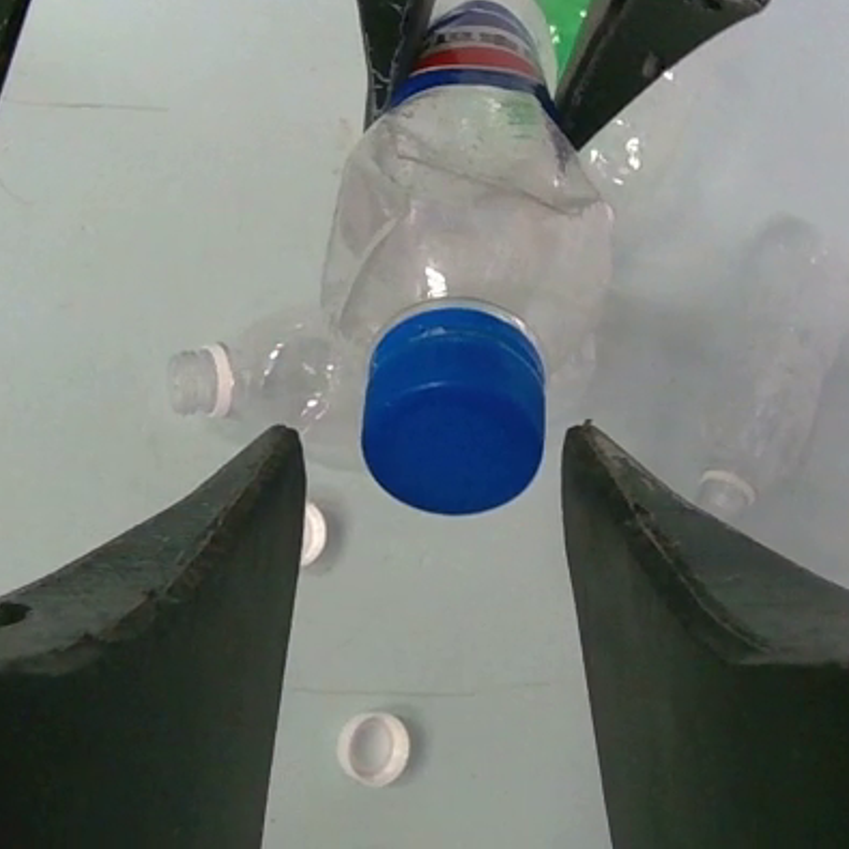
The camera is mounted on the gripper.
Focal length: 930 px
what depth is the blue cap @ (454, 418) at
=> 0.143 meters
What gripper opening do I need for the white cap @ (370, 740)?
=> 0.033 meters
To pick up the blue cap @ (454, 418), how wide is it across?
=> 0.028 meters
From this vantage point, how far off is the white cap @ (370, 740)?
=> 0.425 meters
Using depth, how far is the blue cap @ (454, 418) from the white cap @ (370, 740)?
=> 0.333 meters
